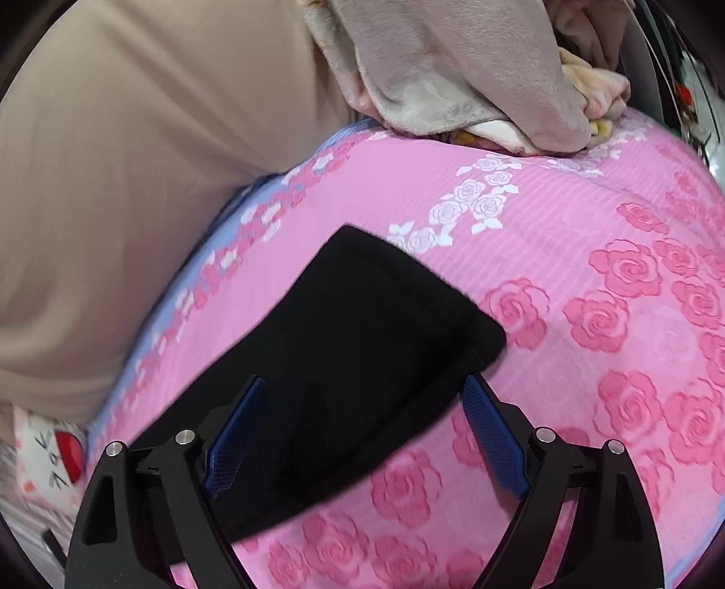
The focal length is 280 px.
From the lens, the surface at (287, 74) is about 30.6 centimeters away.
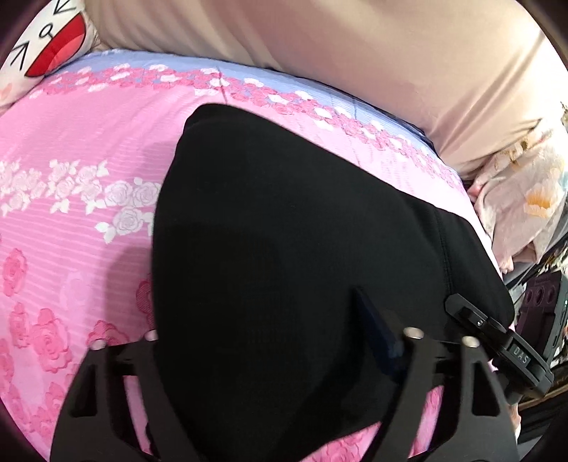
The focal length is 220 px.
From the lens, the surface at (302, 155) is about 14.2 centimeters away.
